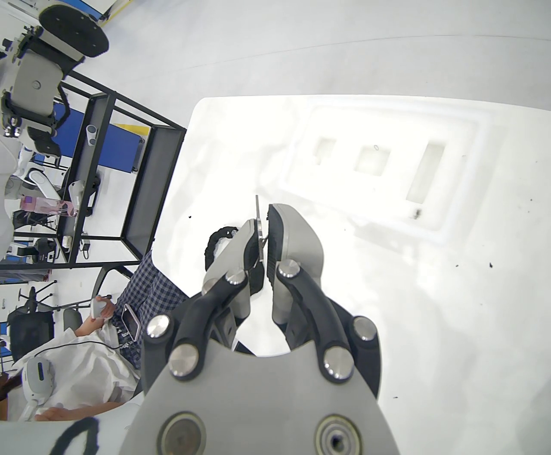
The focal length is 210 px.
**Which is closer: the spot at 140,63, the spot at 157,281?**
the spot at 157,281

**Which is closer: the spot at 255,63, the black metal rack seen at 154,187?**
the black metal rack seen at 154,187

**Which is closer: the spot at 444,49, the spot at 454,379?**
the spot at 454,379

